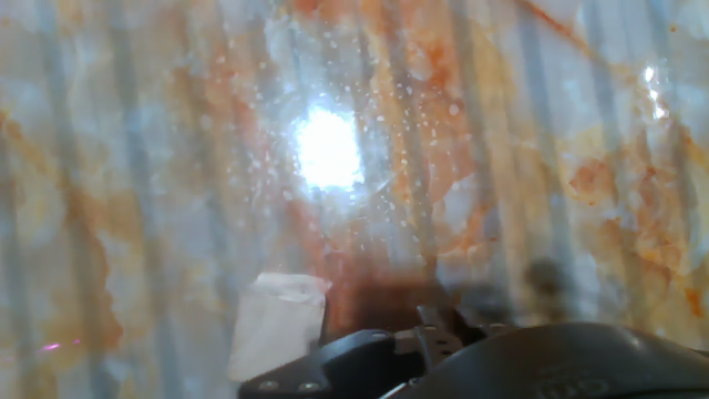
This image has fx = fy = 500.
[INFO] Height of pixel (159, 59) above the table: 0.0 cm.
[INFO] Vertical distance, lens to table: 33.8 cm.
